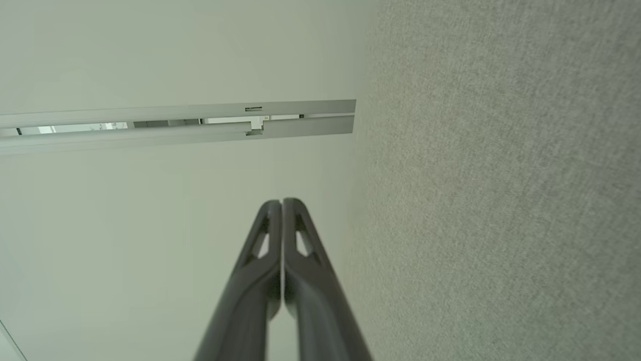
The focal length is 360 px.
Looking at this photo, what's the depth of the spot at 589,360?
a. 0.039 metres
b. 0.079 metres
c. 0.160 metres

c.

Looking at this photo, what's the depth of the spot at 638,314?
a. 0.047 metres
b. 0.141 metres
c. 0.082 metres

b.

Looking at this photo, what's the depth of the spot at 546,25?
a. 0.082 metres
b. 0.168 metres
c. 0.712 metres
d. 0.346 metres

b.

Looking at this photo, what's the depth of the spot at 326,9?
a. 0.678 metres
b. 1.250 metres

a.

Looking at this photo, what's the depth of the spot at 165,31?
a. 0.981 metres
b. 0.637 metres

b.

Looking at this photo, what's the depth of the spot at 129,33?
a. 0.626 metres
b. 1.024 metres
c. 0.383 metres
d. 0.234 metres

a.

